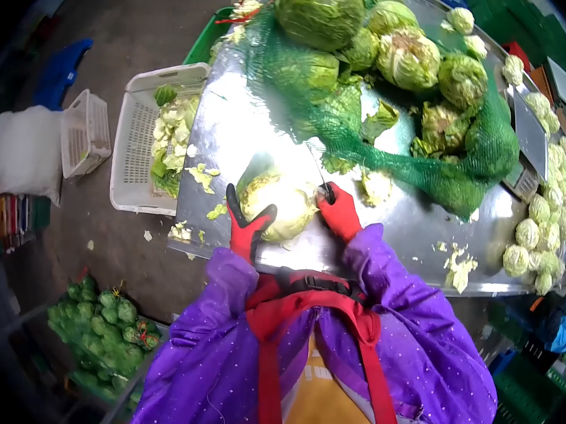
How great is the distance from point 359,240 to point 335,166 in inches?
7.47

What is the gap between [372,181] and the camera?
46.6 centimetres

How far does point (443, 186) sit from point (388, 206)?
146 mm

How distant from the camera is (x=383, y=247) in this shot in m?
0.38

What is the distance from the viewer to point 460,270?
1.585 feet

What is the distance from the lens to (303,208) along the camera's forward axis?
0.39 m

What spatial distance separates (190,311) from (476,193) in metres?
0.63

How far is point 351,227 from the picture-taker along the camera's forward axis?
41.7 cm

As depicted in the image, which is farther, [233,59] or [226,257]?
[233,59]

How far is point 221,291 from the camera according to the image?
0.33 meters

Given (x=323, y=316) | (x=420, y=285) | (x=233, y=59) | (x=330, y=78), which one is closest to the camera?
(x=323, y=316)

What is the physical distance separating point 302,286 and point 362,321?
144 millimetres

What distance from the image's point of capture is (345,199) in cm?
43.2

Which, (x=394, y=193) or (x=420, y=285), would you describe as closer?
(x=420, y=285)

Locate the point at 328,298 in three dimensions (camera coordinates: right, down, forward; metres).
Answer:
(0.056, 0.107, 0.251)

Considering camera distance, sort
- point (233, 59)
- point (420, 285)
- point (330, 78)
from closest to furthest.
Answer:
point (420, 285) → point (330, 78) → point (233, 59)

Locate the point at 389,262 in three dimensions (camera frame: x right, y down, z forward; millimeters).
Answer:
(188, 90, 345)

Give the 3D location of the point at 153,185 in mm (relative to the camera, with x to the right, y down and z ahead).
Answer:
(-635, -130, 932)

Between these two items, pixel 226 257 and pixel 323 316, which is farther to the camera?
pixel 226 257

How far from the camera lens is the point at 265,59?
13.85 inches

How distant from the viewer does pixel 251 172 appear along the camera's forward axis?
1.470 feet

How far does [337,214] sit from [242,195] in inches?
7.28

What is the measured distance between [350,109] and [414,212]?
1.001 ft
